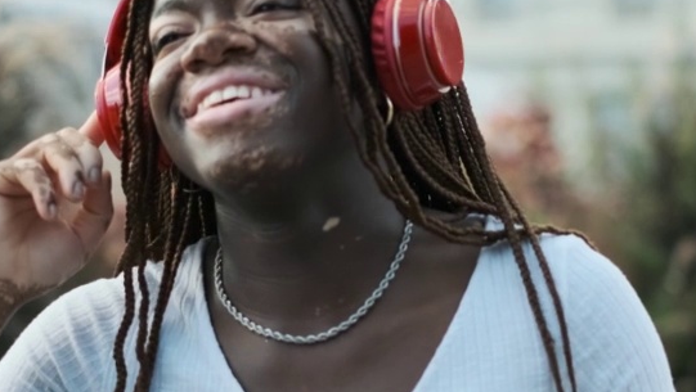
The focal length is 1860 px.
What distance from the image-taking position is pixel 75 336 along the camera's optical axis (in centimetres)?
165

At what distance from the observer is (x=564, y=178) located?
8145 mm

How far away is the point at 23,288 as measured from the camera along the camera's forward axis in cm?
160

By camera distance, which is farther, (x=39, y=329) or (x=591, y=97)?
(x=591, y=97)

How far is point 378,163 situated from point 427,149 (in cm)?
12

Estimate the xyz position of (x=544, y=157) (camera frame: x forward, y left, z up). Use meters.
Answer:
(8.32, -0.88, 0.17)

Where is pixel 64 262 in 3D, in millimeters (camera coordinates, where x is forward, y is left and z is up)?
(1617, 240, -57)

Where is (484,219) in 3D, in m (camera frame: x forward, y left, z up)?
(1.62, -0.12, -0.02)

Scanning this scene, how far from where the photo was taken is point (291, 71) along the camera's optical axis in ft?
4.94

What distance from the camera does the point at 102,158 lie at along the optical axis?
1700 millimetres

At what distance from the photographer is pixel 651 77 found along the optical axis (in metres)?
8.49

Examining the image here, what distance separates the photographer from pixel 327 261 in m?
1.57

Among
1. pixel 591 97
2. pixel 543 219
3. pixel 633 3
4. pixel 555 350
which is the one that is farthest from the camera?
pixel 633 3

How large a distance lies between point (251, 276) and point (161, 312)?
9cm

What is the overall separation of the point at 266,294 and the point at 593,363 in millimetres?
285

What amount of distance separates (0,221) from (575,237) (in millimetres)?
492

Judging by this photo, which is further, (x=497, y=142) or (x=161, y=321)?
(x=497, y=142)

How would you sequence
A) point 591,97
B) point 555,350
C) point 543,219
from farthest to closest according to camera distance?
1. point 591,97
2. point 543,219
3. point 555,350

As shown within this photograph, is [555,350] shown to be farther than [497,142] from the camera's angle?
No

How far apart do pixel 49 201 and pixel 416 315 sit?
0.33 m

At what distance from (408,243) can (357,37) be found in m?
0.18

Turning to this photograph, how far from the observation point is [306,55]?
59.4 inches

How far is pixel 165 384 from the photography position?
160 cm
